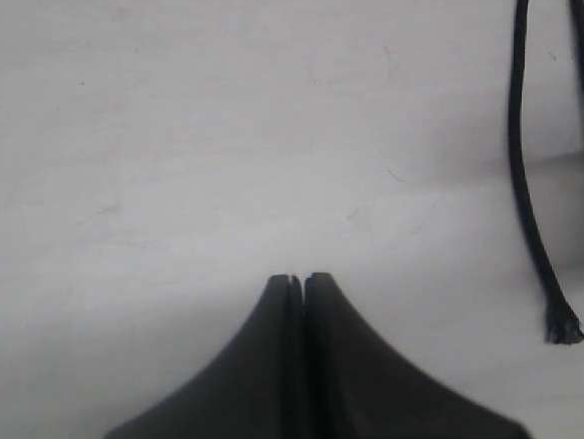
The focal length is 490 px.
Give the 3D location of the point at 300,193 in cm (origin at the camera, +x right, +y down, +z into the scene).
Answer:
(0.5, -1.5, 28.7)

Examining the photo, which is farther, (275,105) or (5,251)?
(275,105)

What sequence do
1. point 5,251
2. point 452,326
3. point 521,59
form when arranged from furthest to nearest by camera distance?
point 521,59 > point 452,326 > point 5,251

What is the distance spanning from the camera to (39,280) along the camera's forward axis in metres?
0.260

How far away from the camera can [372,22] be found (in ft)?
1.010

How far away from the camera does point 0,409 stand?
250mm

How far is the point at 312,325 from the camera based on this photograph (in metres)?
0.097

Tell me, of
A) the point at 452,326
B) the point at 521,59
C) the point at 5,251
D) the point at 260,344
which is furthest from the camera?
the point at 521,59

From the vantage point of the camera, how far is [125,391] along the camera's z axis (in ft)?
0.849

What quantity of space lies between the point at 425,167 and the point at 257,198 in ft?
0.344

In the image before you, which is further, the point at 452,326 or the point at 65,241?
the point at 452,326

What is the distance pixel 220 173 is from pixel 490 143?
0.554ft

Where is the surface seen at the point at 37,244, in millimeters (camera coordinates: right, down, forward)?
(-132, 13, 262)

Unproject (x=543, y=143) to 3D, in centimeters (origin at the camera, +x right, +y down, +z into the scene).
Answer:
(16.0, -4.9, 31.4)

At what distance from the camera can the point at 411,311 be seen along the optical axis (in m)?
0.287

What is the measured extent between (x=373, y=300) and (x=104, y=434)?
15.5 centimetres

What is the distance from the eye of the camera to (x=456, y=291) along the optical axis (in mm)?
293

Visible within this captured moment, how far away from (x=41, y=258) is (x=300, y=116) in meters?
0.160

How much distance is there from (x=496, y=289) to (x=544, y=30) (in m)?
0.175

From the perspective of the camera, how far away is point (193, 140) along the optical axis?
0.924 ft

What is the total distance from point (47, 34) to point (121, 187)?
9.6cm

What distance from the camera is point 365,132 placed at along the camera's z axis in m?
0.298
